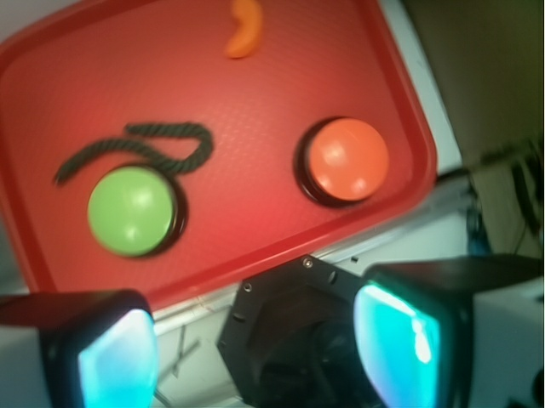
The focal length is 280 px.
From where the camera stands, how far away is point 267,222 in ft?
0.888

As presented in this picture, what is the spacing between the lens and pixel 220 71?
268 mm

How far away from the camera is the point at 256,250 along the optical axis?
27.0cm

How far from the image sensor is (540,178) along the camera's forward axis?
0.957ft

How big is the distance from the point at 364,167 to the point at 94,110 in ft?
0.840

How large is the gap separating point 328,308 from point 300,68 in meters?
0.223

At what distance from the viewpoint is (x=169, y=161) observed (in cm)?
25.9

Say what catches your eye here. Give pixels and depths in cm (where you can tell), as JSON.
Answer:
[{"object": "tray", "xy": [255, 93], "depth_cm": 27.0}, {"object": "rope", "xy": [170, 130]}, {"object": "green button", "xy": [129, 211], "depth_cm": 22.5}]

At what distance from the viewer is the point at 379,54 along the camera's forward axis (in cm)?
27.5

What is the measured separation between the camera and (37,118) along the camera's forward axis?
0.255 meters

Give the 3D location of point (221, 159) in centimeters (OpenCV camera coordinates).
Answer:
(-3.5, -4.6, 26.8)

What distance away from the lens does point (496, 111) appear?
239 mm

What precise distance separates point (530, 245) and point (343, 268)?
9.24 inches

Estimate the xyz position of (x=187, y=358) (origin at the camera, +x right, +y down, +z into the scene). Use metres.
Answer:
(-0.069, 0.146, 0.266)

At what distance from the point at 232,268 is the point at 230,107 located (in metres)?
0.153
